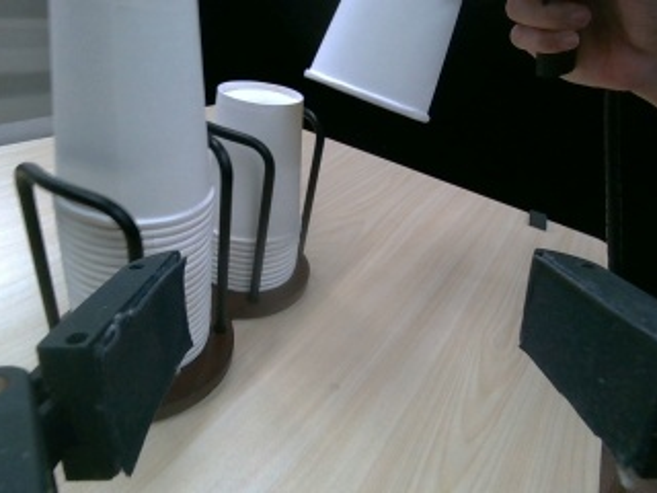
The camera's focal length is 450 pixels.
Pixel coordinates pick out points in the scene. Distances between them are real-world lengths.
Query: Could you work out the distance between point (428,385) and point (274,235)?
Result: roughly 14.1 cm
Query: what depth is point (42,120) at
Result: roughly 156.6 cm
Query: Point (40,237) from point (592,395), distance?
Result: roughly 22.4 cm
